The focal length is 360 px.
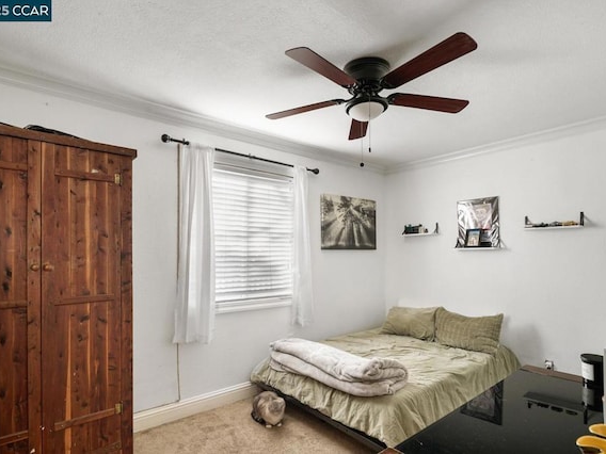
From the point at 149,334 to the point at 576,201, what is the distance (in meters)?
3.76

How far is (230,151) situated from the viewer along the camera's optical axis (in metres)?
3.24

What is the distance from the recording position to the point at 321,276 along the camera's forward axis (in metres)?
3.97

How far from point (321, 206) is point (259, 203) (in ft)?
2.74

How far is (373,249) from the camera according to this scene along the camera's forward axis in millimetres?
4570

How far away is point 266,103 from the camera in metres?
2.69

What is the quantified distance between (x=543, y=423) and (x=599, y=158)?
2.81 metres

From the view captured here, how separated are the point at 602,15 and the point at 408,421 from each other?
7.87 feet

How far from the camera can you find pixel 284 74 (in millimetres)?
2246

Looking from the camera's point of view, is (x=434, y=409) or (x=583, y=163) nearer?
(x=434, y=409)

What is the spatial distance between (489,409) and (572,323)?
2.52 m

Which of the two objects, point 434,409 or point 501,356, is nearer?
point 434,409

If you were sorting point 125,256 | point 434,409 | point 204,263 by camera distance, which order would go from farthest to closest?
point 204,263 > point 434,409 > point 125,256

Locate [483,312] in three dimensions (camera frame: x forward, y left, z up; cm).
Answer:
(375, -188, -89)

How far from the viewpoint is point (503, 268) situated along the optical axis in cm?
364

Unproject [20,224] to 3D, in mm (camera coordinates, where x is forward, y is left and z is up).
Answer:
(1693, 1333, 13)

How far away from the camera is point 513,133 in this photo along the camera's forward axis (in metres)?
3.40

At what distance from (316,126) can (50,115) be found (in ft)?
6.47

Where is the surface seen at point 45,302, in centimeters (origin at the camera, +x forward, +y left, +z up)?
(174, 125, -37)

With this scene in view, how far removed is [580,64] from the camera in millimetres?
2147

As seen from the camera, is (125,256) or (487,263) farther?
(487,263)

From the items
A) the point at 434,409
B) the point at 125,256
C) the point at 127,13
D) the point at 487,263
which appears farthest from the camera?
the point at 487,263

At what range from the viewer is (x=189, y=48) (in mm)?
1974
